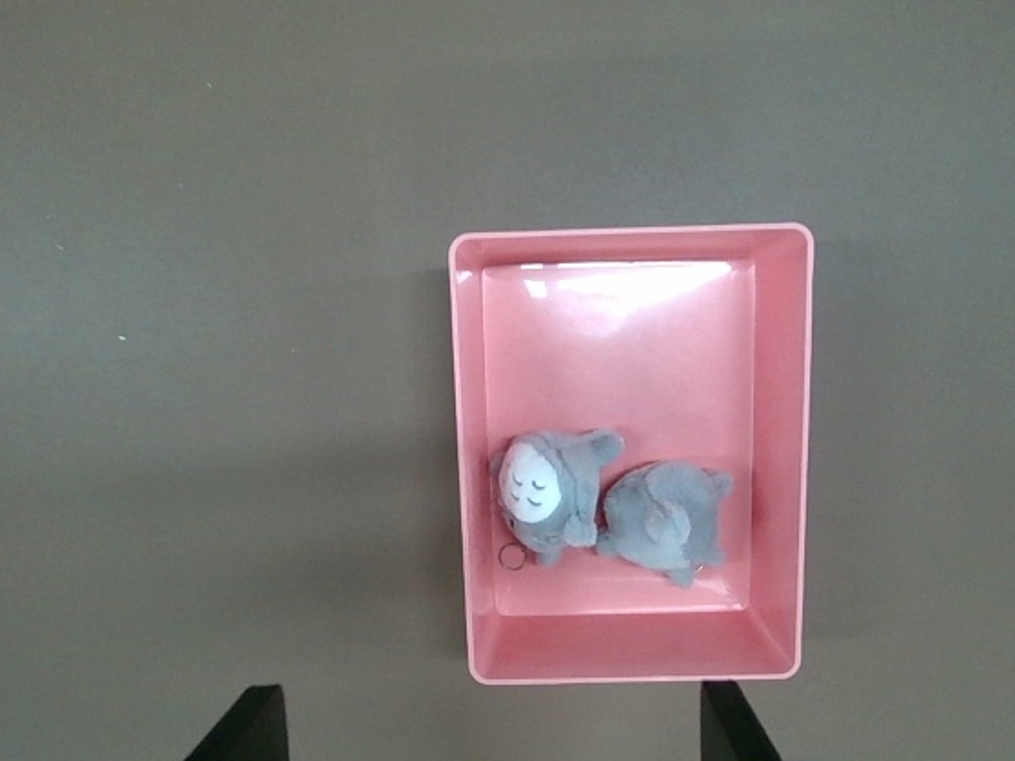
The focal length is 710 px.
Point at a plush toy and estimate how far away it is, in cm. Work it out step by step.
Position in the image: (663, 507)
Edge pixels: (606, 513), (715, 528)
Apparent size = sqrt((715 - 606)^2 + (528 - 513)^2) = 110 px
Actual size ≈ 8.4 cm
Distance = focal length * actual size / apparent size = 710 * 8.4 / 110 = 54.2 cm
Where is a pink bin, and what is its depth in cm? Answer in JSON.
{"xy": [663, 335], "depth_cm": 56.9}
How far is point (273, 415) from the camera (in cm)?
58.8
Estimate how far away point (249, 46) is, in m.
0.541
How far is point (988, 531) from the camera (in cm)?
58.8
